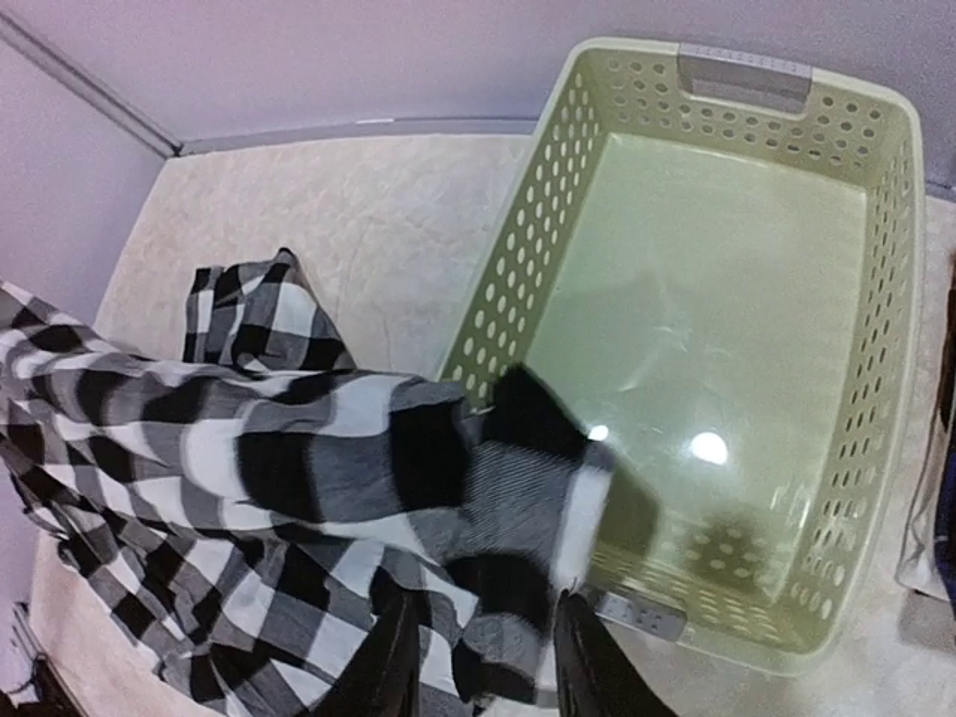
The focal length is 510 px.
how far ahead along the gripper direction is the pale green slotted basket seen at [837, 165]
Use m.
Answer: 0.218 metres in the pointing direction.
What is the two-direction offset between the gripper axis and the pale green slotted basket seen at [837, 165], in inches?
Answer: The gripper should go 9.0 inches right and 3.6 inches up.
